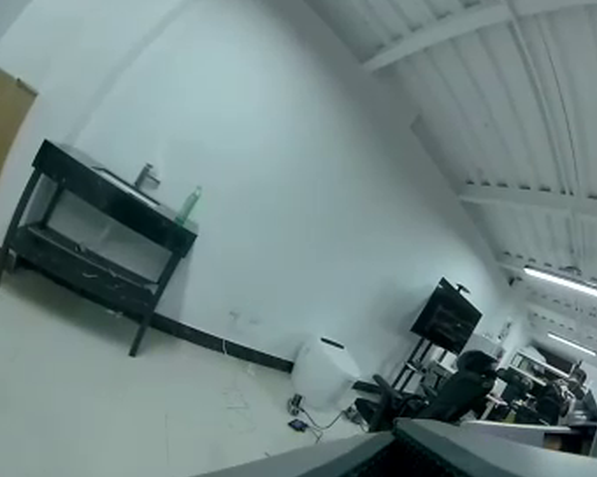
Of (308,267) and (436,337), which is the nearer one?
(308,267)

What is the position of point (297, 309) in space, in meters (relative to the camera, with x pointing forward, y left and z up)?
(2.331, 0.024, -0.619)

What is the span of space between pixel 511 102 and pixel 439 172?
3.794 feet

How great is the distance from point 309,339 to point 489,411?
2.628 meters

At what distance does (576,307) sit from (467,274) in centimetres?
228.6

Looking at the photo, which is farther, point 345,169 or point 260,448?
point 345,169

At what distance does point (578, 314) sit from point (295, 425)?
481.3 centimetres

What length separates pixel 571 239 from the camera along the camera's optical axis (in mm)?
1931

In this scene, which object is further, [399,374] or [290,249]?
[399,374]

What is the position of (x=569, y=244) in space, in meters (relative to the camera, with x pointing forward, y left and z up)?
(2.001, -3.001, 0.091)

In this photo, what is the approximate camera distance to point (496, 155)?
6.675ft

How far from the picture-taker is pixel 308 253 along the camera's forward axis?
7.495ft

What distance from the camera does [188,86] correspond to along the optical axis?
1792 millimetres

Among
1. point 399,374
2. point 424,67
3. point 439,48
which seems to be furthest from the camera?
point 399,374

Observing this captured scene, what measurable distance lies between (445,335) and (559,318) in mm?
2961

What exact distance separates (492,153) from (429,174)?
2.246ft

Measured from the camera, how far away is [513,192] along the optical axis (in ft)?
6.963

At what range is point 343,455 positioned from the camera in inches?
2.82

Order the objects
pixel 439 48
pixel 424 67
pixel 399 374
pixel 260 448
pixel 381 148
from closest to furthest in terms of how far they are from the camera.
pixel 260 448 → pixel 439 48 → pixel 424 67 → pixel 381 148 → pixel 399 374

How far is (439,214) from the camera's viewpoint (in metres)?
2.717

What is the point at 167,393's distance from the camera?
135.4cm

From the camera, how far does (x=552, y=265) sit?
2.535 m

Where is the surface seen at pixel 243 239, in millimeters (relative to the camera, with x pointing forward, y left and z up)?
(2097, 415, -3)
